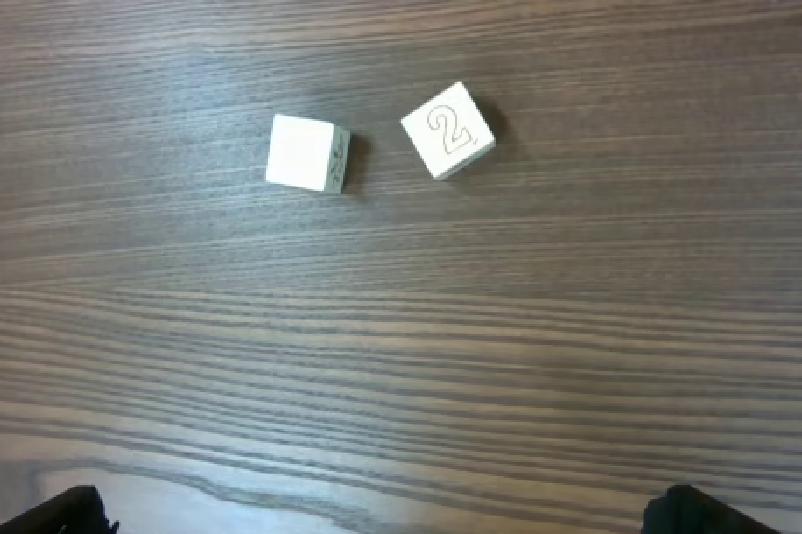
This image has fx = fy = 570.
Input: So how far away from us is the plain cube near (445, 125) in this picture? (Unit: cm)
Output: 24.1 centimeters.
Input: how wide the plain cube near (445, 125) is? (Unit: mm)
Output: 30 millimeters.
